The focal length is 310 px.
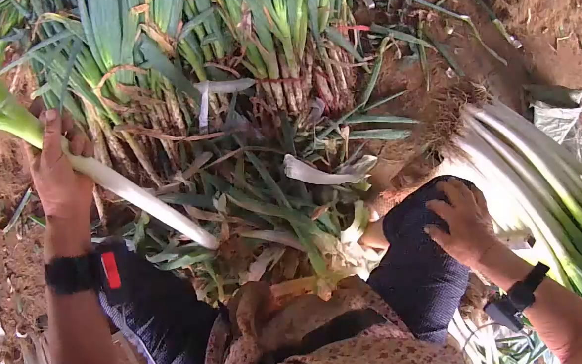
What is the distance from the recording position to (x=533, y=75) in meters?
1.060

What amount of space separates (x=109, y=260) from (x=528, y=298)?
1.629 ft

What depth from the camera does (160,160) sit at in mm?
840

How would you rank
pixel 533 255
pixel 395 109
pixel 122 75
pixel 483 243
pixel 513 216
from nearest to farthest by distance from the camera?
1. pixel 483 243
2. pixel 533 255
3. pixel 513 216
4. pixel 122 75
5. pixel 395 109

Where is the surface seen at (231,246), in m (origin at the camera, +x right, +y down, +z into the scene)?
(-0.140, 0.149, 0.693)

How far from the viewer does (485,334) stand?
698 millimetres

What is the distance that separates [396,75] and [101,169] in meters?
0.969

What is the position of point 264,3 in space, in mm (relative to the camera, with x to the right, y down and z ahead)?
(-71, -413, 613)

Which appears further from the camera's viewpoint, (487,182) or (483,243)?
(487,182)

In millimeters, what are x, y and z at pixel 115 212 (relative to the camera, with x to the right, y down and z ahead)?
(-543, 75, 824)

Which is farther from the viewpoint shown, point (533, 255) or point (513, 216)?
point (513, 216)

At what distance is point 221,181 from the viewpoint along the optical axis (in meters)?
0.770

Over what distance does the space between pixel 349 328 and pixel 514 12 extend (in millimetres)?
1624

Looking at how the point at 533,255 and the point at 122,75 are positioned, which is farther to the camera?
the point at 122,75

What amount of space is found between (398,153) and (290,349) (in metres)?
0.758

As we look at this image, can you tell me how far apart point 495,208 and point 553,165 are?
0.181 m

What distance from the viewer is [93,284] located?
262 mm

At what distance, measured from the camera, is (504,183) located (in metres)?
0.516

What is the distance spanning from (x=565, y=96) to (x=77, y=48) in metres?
1.683

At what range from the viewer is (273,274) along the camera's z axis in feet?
2.252

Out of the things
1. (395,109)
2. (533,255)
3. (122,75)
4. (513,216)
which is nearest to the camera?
(533,255)

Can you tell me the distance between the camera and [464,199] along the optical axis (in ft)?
1.335

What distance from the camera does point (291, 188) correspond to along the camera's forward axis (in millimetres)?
759
